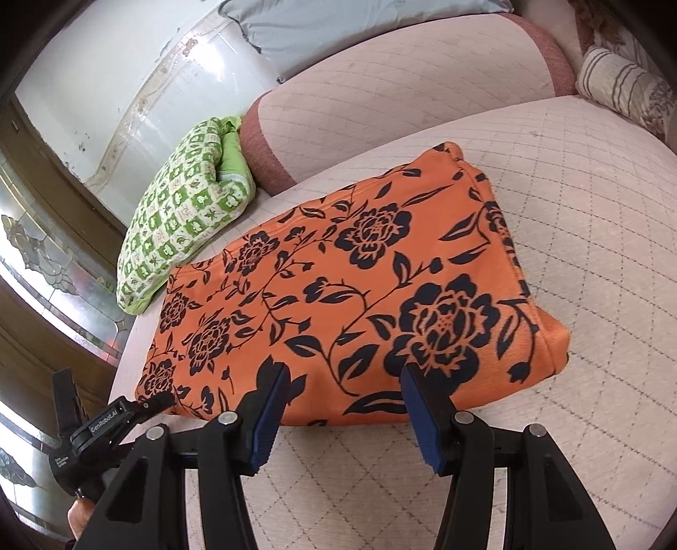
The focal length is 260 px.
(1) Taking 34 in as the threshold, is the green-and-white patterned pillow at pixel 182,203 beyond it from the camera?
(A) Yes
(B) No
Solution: (B)
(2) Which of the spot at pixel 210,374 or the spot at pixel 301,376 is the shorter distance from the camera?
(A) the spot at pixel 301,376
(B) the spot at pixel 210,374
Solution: (A)
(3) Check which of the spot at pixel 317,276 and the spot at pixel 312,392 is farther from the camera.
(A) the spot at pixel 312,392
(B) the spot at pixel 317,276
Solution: (B)
